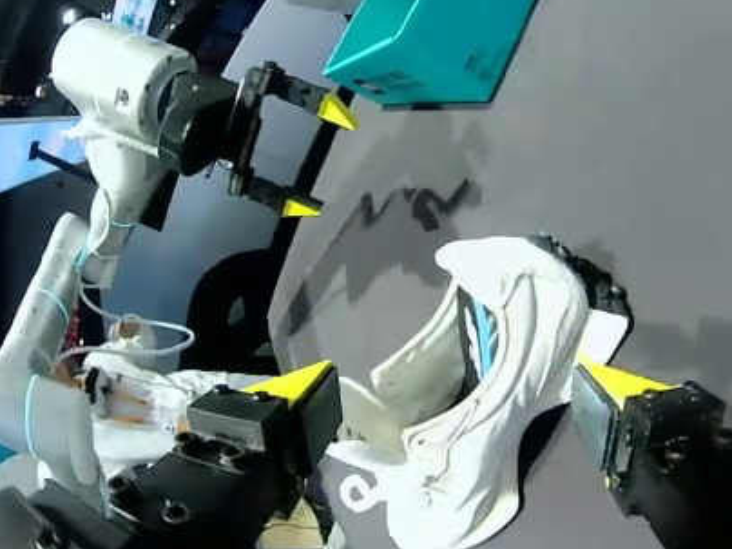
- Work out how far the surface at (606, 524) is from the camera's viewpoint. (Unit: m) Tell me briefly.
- About 0.178 meters.
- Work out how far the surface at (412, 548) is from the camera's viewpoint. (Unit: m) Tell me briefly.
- About 0.265 meters.
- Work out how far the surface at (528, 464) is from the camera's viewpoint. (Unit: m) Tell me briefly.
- About 0.251 meters.
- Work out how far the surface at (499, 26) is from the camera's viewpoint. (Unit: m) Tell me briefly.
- About 0.360 meters.
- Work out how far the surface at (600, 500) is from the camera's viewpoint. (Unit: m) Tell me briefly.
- About 0.189 meters.
